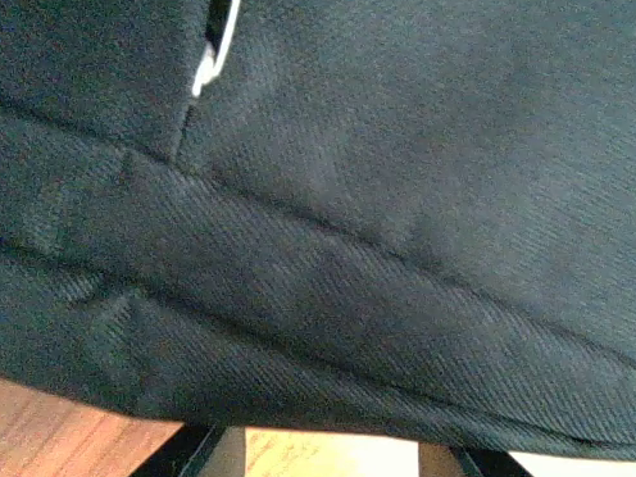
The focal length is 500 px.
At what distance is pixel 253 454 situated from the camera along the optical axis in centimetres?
14.0

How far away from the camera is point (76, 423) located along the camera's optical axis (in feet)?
0.43

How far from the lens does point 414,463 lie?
0.15 metres

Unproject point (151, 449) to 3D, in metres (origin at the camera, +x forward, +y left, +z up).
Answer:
(0.135, 0.045, -0.057)

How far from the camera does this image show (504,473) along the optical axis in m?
0.07

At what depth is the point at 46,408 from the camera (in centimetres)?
13.1

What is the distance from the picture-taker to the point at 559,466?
0.15m

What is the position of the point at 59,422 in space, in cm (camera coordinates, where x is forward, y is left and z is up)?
(13.2, 6.8, -4.9)

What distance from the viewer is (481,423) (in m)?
0.07

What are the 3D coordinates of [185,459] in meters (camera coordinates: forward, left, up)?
(0.072, 0.019, -0.032)

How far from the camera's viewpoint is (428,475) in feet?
0.30

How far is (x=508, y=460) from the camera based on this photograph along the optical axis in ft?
0.23
